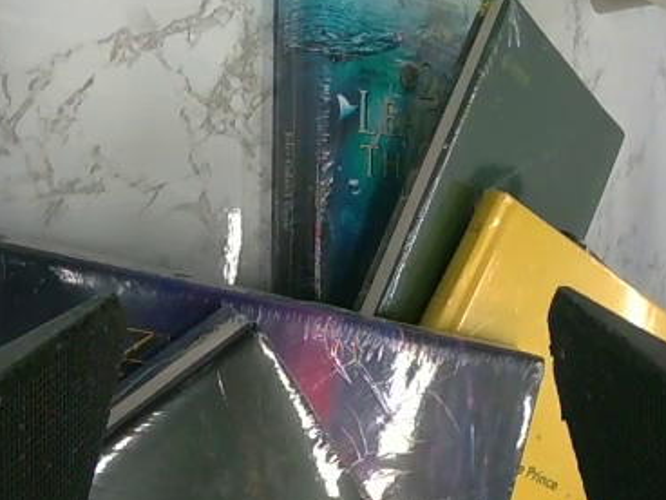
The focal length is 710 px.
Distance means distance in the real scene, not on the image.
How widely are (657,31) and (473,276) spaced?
0.399m

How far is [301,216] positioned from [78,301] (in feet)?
0.369

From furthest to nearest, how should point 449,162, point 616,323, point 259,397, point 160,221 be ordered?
point 449,162, point 160,221, point 259,397, point 616,323

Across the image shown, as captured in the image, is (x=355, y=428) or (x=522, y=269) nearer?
(x=355, y=428)

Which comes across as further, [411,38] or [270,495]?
[411,38]

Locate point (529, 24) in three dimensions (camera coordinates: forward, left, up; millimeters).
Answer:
(304, -86, 99)

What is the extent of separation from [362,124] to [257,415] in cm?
13.8

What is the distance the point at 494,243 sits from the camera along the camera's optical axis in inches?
11.61

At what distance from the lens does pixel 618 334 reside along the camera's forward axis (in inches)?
4.43

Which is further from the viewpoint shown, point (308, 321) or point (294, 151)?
point (294, 151)

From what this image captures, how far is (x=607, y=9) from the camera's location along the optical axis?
19.48 inches

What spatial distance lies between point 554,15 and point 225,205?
0.288 meters

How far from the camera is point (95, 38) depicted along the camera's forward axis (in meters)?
0.248

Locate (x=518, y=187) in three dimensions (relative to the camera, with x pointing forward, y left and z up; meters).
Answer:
(0.327, -0.086, 0.029)

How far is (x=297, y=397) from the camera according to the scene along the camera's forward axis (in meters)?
0.227

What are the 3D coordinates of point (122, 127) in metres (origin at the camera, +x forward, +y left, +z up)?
(0.257, 0.077, 0.045)

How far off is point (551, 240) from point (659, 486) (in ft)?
0.752

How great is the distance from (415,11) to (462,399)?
0.173 metres

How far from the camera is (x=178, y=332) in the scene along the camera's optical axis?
0.728 feet

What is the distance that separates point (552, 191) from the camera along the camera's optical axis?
0.346 meters

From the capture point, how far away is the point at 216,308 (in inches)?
8.85

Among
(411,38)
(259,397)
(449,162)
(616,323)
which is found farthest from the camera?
(411,38)

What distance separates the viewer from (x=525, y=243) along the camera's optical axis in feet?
1.003
